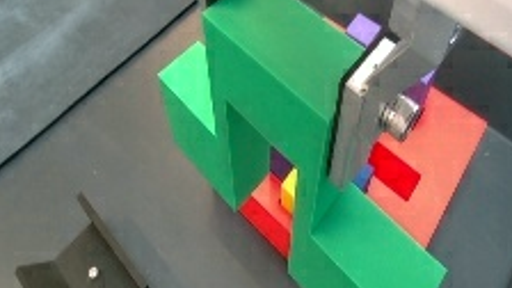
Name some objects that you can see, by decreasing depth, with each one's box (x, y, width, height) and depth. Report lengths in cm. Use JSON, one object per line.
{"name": "red block", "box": [368, 142, 53, 59], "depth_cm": 40.8}
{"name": "purple block", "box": [345, 14, 37, 34], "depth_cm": 39.8}
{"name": "red board", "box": [368, 89, 119, 158], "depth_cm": 39.8}
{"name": "purple block", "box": [405, 71, 32, 36], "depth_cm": 37.1}
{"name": "red block", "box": [240, 174, 53, 84], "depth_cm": 37.0}
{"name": "purple block", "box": [270, 149, 23, 32], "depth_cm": 37.0}
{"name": "yellow block", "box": [281, 169, 16, 46], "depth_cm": 34.6}
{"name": "blue block", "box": [354, 165, 21, 27], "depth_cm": 31.3}

